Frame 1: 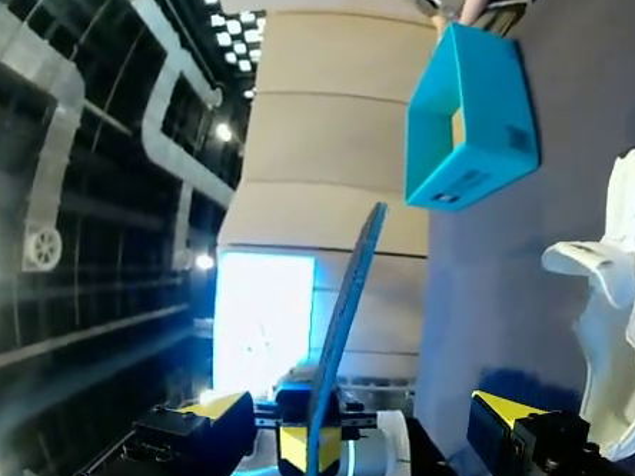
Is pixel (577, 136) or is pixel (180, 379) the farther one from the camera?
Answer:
pixel (180, 379)
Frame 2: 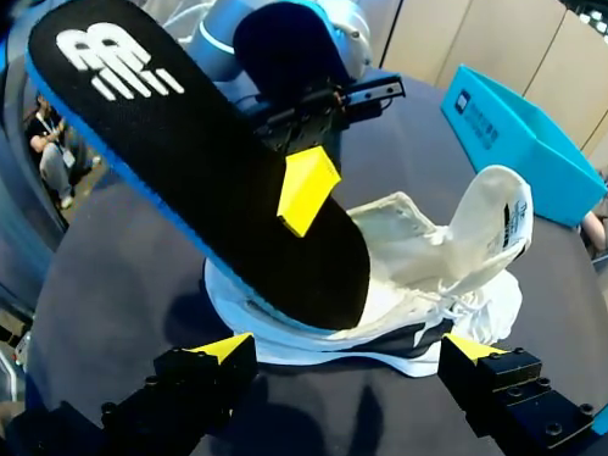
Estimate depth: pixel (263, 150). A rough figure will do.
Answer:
0.1m
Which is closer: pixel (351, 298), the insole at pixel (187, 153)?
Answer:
the insole at pixel (187, 153)
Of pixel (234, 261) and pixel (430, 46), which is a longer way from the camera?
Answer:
pixel (430, 46)
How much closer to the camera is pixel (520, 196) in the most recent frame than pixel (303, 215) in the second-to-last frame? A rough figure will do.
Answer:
2.1m
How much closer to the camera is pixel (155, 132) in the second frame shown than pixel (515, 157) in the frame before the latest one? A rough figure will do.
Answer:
0.3m
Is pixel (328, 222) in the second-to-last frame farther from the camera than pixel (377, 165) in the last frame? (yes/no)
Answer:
yes
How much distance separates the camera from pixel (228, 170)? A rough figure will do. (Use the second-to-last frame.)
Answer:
5.9m
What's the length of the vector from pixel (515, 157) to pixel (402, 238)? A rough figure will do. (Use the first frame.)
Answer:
1.7m
